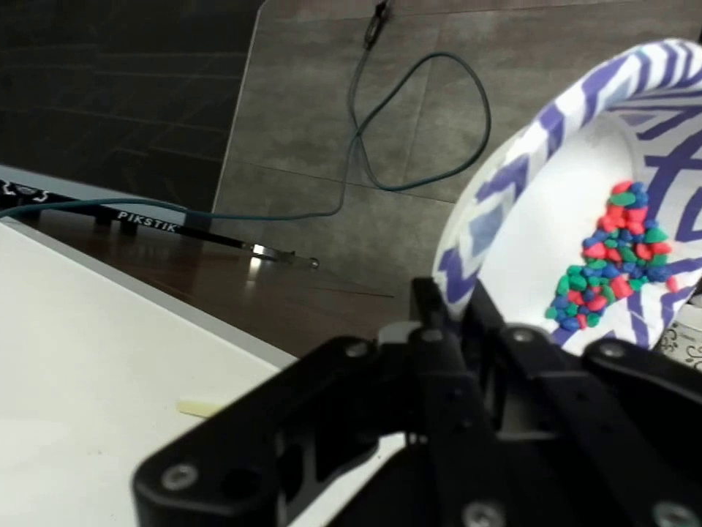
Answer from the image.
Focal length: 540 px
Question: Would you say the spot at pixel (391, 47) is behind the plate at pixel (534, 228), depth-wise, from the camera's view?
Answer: Yes.

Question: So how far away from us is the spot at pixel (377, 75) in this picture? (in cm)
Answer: 150

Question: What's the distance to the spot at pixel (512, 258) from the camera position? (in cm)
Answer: 20

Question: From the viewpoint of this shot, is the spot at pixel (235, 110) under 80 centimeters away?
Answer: No.

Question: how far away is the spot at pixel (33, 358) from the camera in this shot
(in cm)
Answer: 63

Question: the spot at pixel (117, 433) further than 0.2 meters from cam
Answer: Yes.

